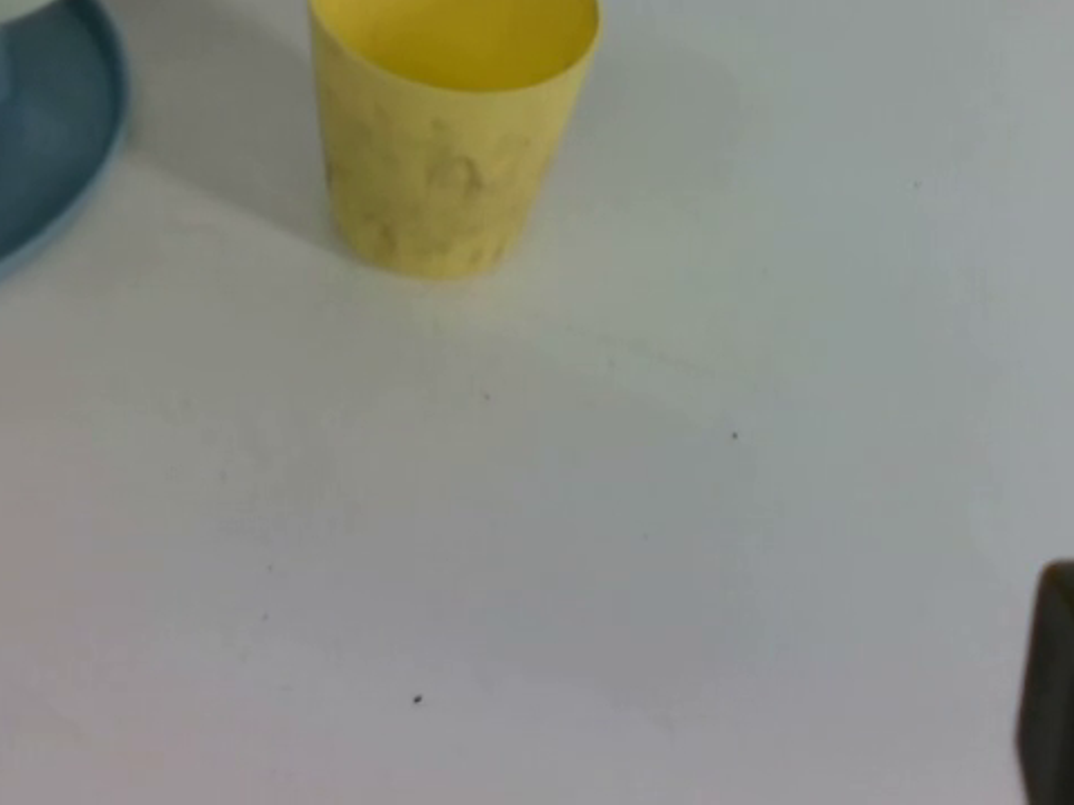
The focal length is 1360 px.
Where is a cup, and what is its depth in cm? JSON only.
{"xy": [451, 14], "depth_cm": 38.8}
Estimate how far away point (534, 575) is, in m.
0.344
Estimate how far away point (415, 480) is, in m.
0.354
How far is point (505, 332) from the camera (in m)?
0.390
